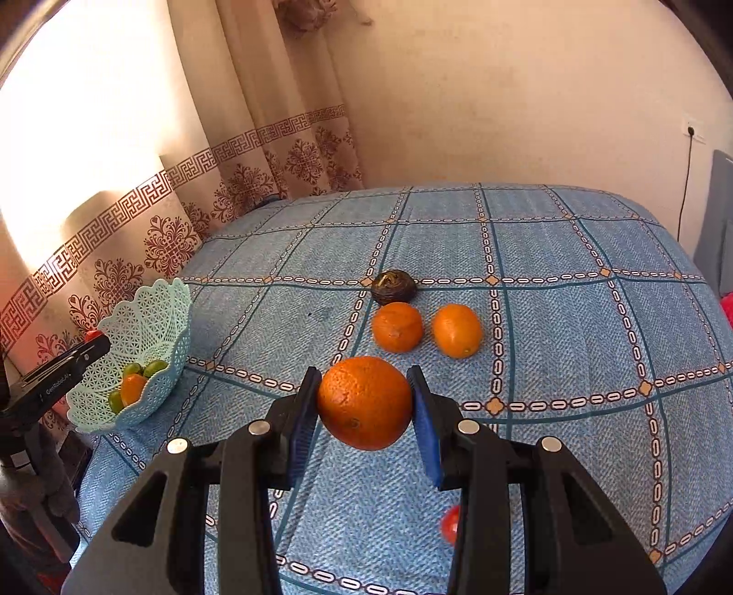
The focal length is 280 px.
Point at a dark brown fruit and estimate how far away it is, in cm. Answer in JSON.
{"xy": [393, 286], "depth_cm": 24.8}
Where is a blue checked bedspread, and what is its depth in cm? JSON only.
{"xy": [573, 320], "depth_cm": 18.8}
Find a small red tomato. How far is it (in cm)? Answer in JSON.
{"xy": [450, 525], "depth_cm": 10.4}
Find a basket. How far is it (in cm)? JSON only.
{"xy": [151, 328], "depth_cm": 29.5}
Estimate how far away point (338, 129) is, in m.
0.941
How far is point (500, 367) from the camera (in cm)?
18.4
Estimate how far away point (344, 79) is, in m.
0.835
